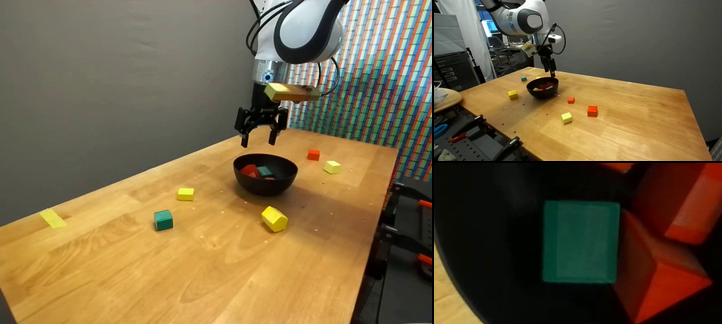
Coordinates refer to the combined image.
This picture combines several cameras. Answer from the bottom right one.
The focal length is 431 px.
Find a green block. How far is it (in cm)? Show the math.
Pixel: (579, 241)
Edge pixels: (579, 283), (582, 201)
Span in pixels = √((582 - 579)² + (283 - 201)²) = 82 px
Real span ≈ 4.0 cm
Depth = focal length · real span / span in pixels = 431 · 4.0 / 82 = 21.0 cm
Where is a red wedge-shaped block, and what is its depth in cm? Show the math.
Pixel: (661, 274)
Edge pixels: (622, 213), (673, 305)
Span in pixels = √((673 - 622)² + (305 - 213)²) = 105 px
Real span ≈ 5.3 cm
Depth = focal length · real span / span in pixels = 431 · 5.3 / 105 = 21.8 cm
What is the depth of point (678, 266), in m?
0.204
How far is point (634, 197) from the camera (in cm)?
23.4
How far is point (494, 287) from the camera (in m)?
0.207
